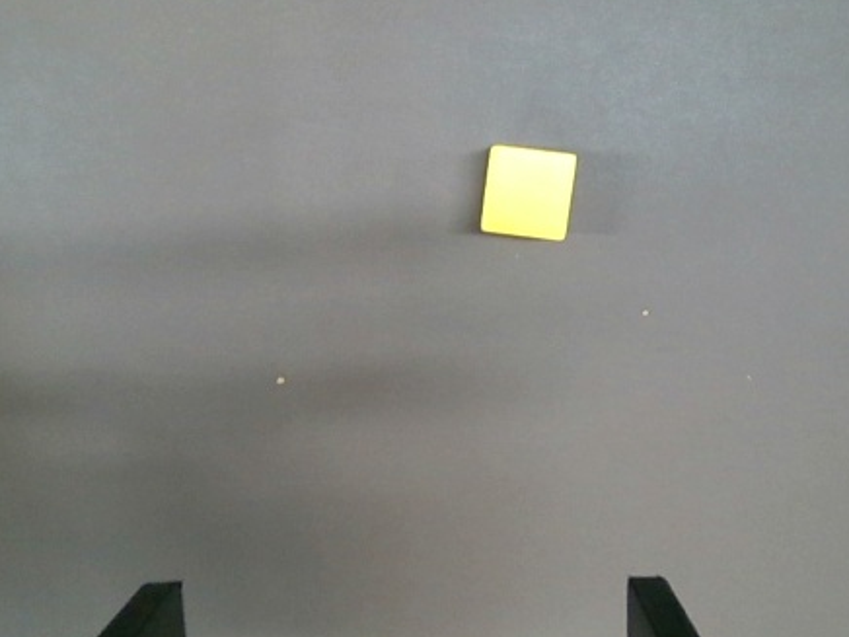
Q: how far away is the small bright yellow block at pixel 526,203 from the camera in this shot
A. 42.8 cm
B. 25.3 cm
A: A
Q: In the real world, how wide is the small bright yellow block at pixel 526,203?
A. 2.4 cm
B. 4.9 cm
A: B
